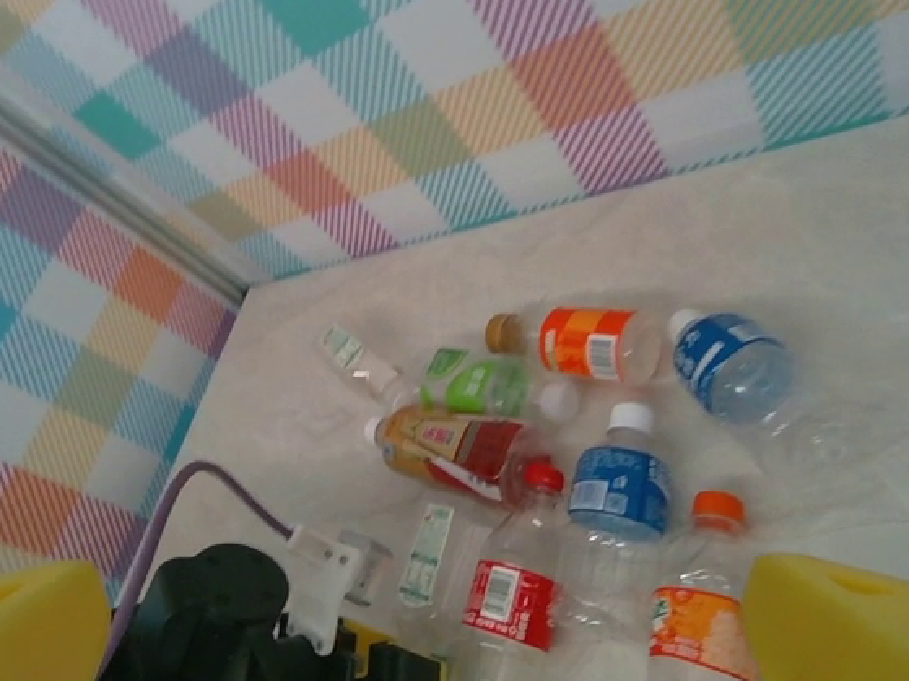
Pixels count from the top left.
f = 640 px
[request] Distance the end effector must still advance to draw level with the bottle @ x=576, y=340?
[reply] 38.6cm.
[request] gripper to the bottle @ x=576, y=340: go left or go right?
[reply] Right.
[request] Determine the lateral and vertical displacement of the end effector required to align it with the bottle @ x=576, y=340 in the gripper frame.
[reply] 12.6cm to the right, 14.2cm down.
